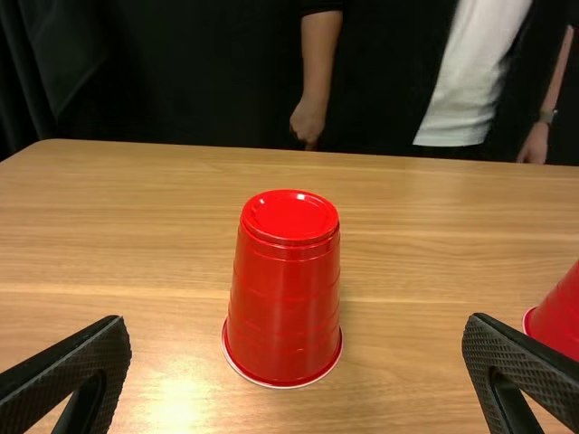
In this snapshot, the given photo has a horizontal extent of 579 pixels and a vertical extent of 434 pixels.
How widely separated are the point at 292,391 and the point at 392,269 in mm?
168

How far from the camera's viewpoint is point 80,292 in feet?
1.003

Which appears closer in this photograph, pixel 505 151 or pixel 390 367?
pixel 390 367

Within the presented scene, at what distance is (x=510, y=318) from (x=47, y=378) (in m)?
0.348

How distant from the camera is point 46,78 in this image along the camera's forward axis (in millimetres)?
655

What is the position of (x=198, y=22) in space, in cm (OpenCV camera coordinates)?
(-16.4, -33.7, 61.1)

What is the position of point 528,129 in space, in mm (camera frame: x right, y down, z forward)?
(453, -165, 672)

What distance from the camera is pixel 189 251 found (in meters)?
0.363

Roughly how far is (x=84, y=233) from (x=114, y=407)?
357 millimetres

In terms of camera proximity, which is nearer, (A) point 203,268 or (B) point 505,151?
(A) point 203,268

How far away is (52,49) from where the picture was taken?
2.068ft

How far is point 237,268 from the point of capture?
0.744ft

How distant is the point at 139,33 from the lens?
618 mm

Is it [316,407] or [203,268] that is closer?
[316,407]

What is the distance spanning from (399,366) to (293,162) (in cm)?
37.8

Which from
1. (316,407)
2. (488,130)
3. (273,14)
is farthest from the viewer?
(488,130)

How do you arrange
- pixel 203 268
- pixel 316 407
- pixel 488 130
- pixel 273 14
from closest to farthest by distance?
1. pixel 316 407
2. pixel 203 268
3. pixel 273 14
4. pixel 488 130

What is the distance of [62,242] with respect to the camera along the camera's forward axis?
36.1 cm

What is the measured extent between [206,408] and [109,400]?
178mm

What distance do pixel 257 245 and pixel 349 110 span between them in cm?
52.7

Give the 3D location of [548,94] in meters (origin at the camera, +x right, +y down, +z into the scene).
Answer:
(0.471, -0.223, 0.643)

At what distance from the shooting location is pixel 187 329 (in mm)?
280

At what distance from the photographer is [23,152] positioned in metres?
0.540
